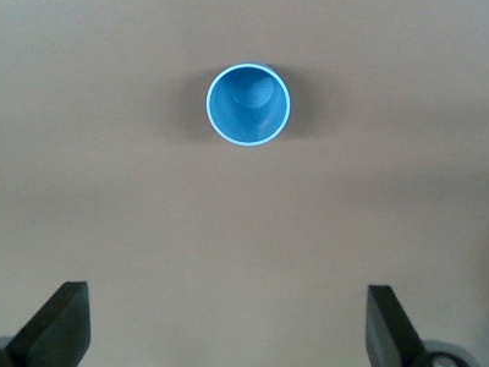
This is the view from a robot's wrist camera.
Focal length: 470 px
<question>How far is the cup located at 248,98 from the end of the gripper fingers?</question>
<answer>About 39.4 cm.</answer>
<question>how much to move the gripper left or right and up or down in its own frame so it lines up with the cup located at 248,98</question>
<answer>Left 0.2 cm and up 4.5 cm.</answer>
